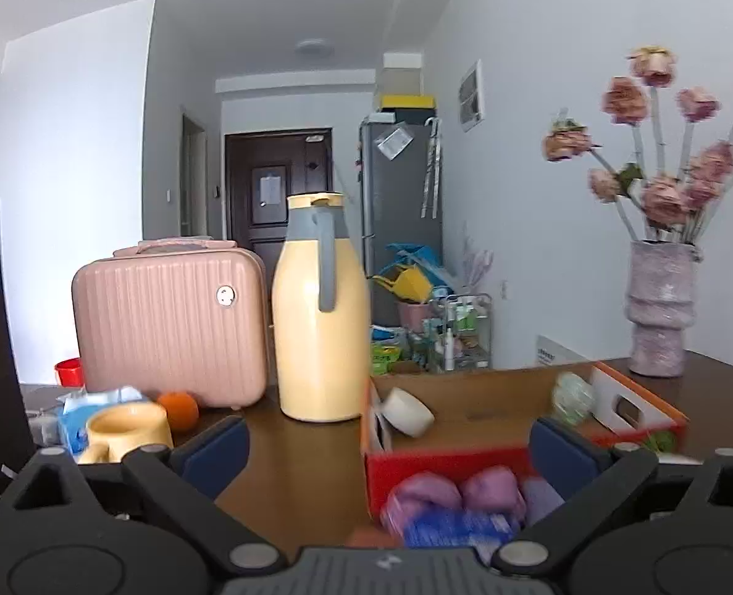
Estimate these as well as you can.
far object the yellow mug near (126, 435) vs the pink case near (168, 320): The pink case
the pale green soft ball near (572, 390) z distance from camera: 535 millimetres
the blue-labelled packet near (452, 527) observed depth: 283 millimetres
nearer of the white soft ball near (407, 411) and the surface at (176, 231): The white soft ball near (407, 411)
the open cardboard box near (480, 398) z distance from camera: 582 millimetres
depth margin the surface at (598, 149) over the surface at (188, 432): 608 millimetres
